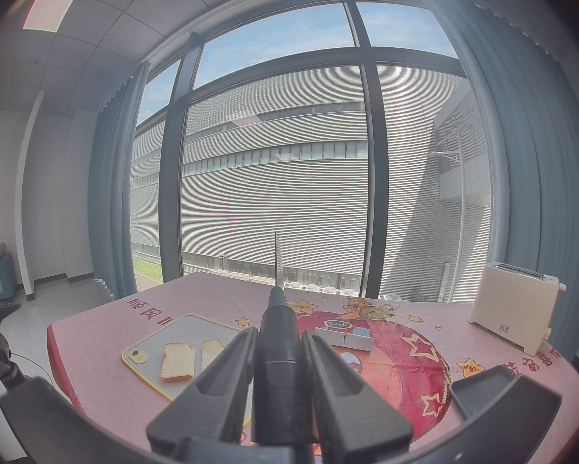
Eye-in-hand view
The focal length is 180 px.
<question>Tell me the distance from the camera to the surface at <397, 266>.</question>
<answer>79.3 centimetres</answer>
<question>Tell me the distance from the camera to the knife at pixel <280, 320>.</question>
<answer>8.1 centimetres</answer>
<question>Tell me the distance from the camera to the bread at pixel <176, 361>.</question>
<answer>20.3 centimetres</answer>
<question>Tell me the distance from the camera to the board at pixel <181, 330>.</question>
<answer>30.0 centimetres</answer>
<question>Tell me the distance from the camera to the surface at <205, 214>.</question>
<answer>122.6 centimetres</answer>
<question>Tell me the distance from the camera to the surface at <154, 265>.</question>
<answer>147.9 centimetres</answer>
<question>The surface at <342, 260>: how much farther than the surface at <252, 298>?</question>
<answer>44.4 centimetres</answer>
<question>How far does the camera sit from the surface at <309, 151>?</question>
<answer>94.5 centimetres</answer>
